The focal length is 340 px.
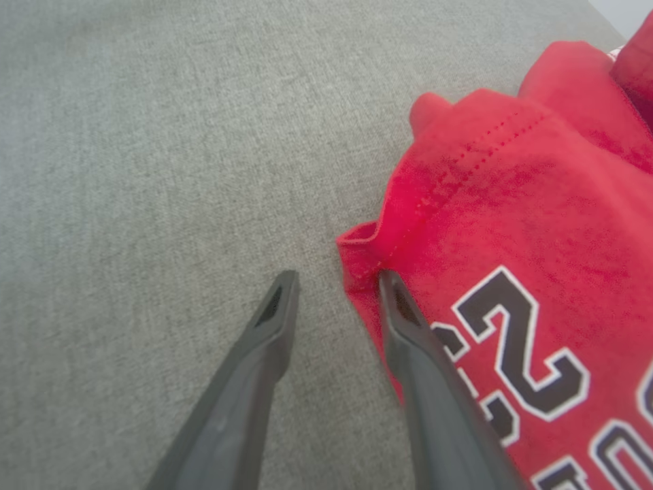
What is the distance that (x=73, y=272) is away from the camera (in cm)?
10.2

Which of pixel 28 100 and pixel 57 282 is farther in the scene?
pixel 28 100

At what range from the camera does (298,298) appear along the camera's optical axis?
0.328 feet

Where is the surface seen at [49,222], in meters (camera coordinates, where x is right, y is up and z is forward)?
(-0.086, 0.007, 0.106)

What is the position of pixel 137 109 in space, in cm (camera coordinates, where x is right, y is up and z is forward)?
(-6.9, 4.9, 12.4)

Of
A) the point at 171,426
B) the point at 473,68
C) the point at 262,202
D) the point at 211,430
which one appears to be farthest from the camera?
the point at 473,68

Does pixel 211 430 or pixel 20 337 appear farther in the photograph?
pixel 20 337

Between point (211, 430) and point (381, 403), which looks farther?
point (381, 403)

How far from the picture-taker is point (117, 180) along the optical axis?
0.371ft

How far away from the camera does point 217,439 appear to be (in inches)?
2.46

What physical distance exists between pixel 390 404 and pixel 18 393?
10.1 cm

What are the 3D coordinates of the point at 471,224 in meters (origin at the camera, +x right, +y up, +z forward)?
(0.038, 0.005, 0.086)

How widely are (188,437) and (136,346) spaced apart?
4.5 centimetres

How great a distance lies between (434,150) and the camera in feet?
0.294

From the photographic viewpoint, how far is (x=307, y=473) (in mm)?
90

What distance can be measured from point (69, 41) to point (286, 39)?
0.086 metres

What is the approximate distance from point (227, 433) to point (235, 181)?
8.0cm

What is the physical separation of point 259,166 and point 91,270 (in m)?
0.061

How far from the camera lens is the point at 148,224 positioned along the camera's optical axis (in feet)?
0.358

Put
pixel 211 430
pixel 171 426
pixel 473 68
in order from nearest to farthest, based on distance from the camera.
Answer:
1. pixel 211 430
2. pixel 171 426
3. pixel 473 68

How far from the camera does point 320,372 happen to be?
100 mm

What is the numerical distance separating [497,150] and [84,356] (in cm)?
12.3

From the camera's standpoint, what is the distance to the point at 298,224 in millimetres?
115
